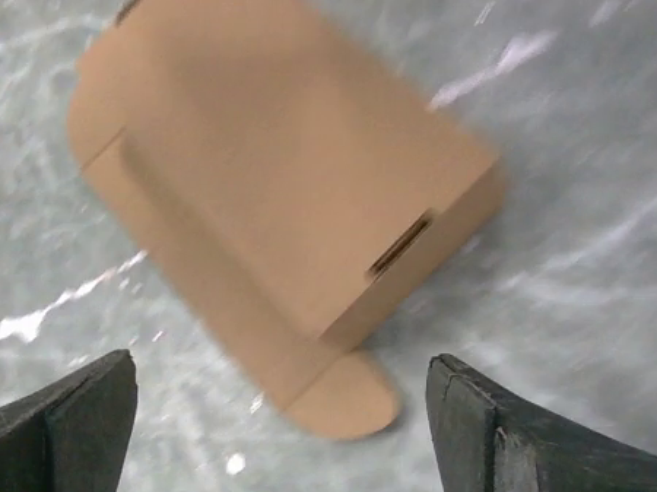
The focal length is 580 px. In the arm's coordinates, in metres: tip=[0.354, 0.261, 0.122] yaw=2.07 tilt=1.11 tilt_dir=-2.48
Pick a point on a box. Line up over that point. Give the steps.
Box: at (278, 183)
Going straight down, the gripper lands at: (376, 380)
Offset right in the image ≈ -0.025 m
Offset up in the image ≈ 0.074 m
Image right, in the arm's axes = (cos(yaw), sin(yaw)) = (cos(2.07), sin(2.07)) = (-0.479, 0.878)
Image up, in the arm's axes = (-sin(yaw), cos(yaw)) = (-0.878, -0.479)
Move = offset right × image right + offset up × image up = -0.025 × (-0.479, 0.878) + 0.074 × (-0.878, -0.479) = (-0.053, -0.057) m
New position = tip + move = (0.354, 0.261) + (-0.053, -0.057) = (0.301, 0.204) m
Distance to move = √((-0.053)² + (-0.057)²) = 0.078 m
Lined up before moving (within 0.02 m)? 0.078 ≥ 0.02, so no
